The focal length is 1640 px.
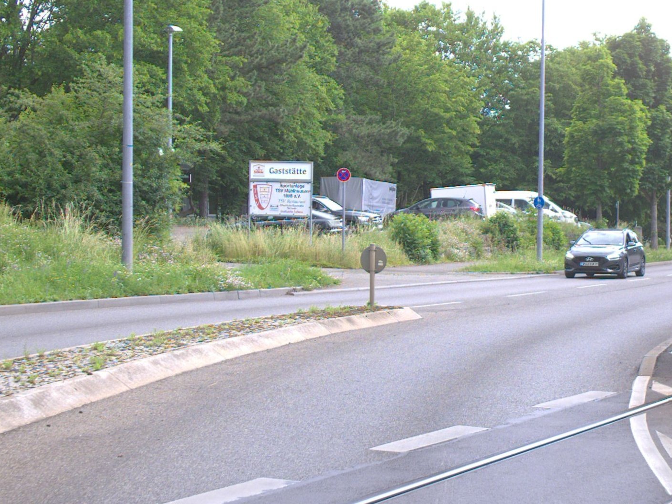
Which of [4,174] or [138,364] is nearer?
[138,364]

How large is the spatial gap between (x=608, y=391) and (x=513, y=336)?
7119 millimetres

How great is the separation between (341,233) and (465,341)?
101ft

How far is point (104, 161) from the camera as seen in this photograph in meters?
38.6

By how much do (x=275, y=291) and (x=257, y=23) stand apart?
151ft

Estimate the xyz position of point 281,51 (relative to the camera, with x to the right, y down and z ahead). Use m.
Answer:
(-2.48, -9.04, 74.56)

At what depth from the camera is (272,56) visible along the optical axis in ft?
235

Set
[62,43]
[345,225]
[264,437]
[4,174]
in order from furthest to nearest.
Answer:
[62,43] > [345,225] > [4,174] > [264,437]

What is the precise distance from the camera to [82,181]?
38.3 meters

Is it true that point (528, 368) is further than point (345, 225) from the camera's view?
No

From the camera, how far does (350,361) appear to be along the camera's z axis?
57.5ft

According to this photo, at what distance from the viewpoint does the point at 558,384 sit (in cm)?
1569

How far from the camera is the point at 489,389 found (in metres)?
15.0

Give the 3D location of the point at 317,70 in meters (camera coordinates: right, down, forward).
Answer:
(-0.88, -8.58, 78.14)

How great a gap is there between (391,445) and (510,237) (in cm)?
5322

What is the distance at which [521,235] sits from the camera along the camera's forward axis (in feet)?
214

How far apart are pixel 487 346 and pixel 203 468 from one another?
10.5 m

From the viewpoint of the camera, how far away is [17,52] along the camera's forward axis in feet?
206

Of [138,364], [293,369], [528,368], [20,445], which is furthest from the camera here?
[528,368]

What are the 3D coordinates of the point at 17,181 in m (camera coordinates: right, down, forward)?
(-7.54, -1.67, 39.08)

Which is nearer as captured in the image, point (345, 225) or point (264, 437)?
point (264, 437)

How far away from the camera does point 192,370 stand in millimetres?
15262

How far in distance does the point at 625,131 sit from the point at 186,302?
36624 millimetres
